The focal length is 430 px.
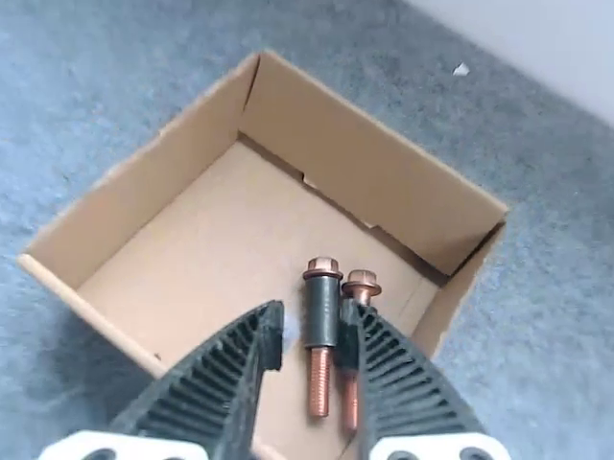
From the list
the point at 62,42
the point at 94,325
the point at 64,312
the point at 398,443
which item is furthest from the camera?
the point at 62,42

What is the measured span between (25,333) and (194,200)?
0.339 feet

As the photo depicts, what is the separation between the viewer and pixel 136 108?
26.6cm

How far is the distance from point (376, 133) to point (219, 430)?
0.17 metres

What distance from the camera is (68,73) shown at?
271 millimetres

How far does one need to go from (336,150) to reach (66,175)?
0.15m

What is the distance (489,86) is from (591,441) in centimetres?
22.9

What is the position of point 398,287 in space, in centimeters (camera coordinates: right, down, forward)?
(4.4, 3.2, 23.9)

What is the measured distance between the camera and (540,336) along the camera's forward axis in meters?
0.24

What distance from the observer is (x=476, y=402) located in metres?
0.22

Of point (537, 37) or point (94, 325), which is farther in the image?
point (537, 37)

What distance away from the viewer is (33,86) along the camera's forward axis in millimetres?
264

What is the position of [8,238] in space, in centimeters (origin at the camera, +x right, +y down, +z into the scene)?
(-16.1, 0.4, 22.5)

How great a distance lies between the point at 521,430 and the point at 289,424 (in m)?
0.12

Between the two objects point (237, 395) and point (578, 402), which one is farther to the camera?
point (578, 402)

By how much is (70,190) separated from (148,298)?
0.08 meters

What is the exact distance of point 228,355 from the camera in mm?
102

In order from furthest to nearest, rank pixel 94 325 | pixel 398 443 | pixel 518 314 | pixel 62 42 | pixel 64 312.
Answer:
pixel 62 42, pixel 518 314, pixel 64 312, pixel 94 325, pixel 398 443

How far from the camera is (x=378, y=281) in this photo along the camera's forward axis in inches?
9.37

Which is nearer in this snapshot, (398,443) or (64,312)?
(398,443)

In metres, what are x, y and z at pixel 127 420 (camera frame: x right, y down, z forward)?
(-0.034, 0.034, 0.077)

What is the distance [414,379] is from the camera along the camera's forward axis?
92 millimetres

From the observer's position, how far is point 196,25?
299 millimetres
